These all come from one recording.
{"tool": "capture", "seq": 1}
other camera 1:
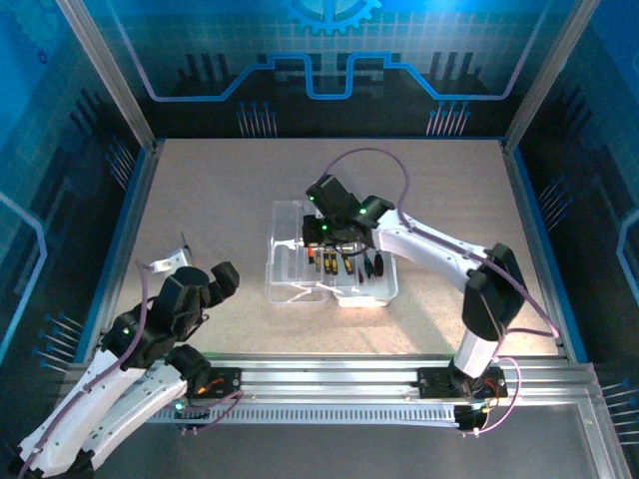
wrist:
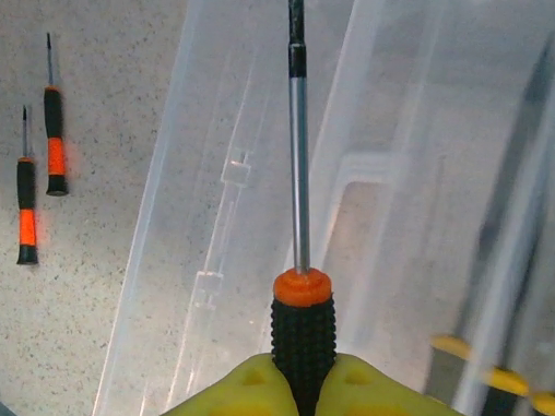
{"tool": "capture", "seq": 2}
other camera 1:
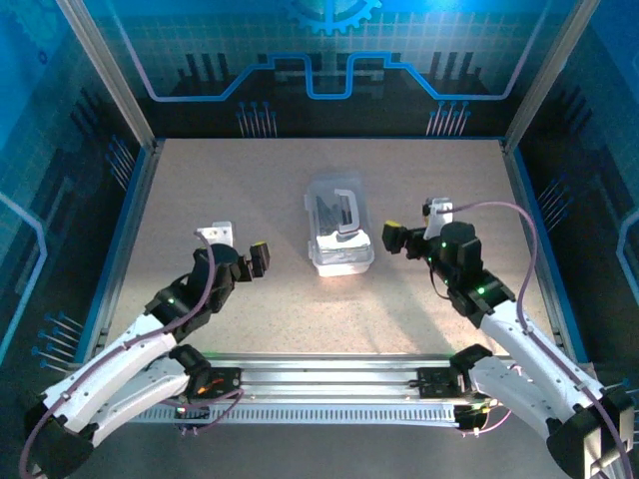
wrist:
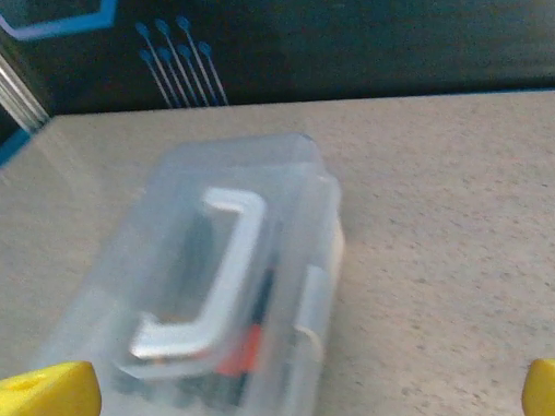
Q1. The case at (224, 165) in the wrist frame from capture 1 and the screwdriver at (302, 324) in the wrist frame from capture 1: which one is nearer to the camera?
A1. screwdriver

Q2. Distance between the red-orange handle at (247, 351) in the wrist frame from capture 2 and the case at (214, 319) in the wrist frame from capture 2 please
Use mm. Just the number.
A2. 28

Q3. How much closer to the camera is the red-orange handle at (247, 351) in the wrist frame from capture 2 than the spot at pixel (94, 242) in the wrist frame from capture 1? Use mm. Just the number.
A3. 109

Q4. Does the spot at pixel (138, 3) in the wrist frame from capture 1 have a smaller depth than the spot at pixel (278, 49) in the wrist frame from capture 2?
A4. Yes.

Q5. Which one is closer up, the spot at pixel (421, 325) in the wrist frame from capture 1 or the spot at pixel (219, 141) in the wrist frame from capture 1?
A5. spot at pixel (421, 325) in the wrist frame from capture 1

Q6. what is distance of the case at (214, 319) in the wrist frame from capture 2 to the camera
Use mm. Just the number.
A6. 242

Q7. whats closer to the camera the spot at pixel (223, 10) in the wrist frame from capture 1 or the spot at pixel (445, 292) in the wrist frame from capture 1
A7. spot at pixel (445, 292) in the wrist frame from capture 1

